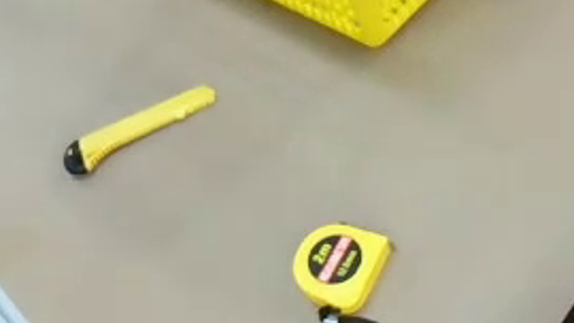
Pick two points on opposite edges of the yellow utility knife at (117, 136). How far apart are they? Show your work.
Physical span ≈ 13.9 cm
Edges: (65, 167), (203, 88)
Span in the image = √((203 − 65)² + (167 − 88)²) = 159 px
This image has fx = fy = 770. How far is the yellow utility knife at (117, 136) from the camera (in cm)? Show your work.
Distance from the camera = focal length × physical span / span in the image = 770 × 13.9 / 159 = 67.3 cm
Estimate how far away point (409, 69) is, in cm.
63.2
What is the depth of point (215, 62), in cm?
68.2
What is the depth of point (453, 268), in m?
0.533
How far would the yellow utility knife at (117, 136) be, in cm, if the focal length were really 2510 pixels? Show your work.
Distance from the camera = focal length × physical span / span in the image = 2510 × 13.9 / 159 = 219.4 cm
